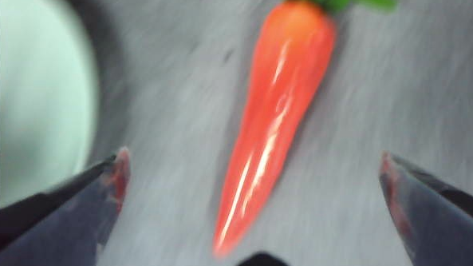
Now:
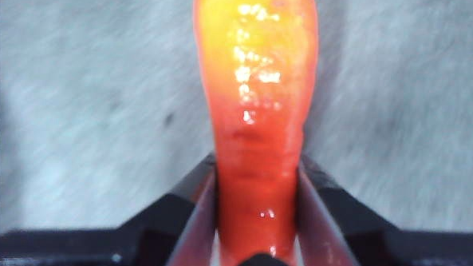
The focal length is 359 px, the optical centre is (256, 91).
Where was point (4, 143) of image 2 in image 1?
[121, 67]
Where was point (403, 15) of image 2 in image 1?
out of view
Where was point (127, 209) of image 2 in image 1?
[197, 111]
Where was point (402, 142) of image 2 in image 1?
[376, 75]
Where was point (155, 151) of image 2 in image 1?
[217, 75]
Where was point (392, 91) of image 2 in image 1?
[372, 42]
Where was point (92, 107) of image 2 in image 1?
[179, 46]
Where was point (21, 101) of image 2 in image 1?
[133, 41]
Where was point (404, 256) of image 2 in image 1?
on the gripper
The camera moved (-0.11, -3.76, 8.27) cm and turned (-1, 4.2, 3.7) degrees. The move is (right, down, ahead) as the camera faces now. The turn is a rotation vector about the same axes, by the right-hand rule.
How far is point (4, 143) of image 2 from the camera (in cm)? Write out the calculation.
In image 1: (121, 67)
Lens distortion: small
With the camera's turn undone = (121, 67) rotated by (1, -4.2, -3.7) degrees = (88, 70)
Disparity in x = 88 - 4 = 84 px
Pixels from centre = 88 - 256 = -168 px
Depth = (focal length × move right - pixels from centre × move ahead) / disparity = (359 × (-0.11) - (-168) × 8.27) / 84 = (-39.49 - (-1389.36)) / 84 = 1349.87 / 84 = 16.1 cm
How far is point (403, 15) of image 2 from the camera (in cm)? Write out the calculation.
In image 1: out of view, so can't triangulate
Depth ≈ 14.3 cm
